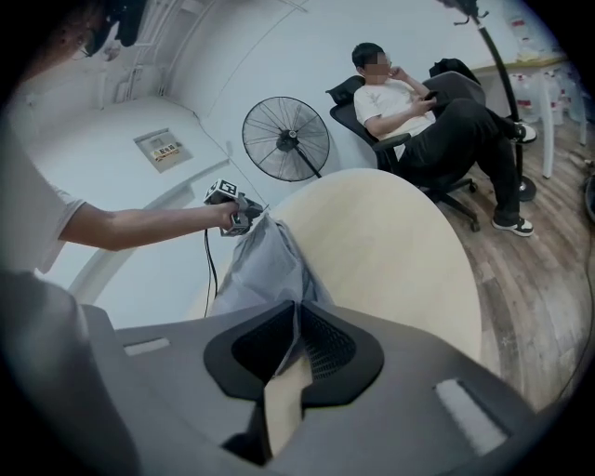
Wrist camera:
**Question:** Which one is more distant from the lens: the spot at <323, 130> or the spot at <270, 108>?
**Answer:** the spot at <323, 130>

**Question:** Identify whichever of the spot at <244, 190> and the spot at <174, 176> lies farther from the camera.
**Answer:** the spot at <244, 190>

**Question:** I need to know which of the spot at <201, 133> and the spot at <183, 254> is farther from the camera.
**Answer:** the spot at <201, 133>

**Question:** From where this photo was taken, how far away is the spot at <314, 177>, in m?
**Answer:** 1.572 m

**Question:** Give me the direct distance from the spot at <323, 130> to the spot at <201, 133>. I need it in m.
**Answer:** 1.487 m

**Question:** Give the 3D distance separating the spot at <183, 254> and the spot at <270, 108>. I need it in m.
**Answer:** 1.409 m

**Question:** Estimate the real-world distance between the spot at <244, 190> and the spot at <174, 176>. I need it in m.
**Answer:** 0.774 m

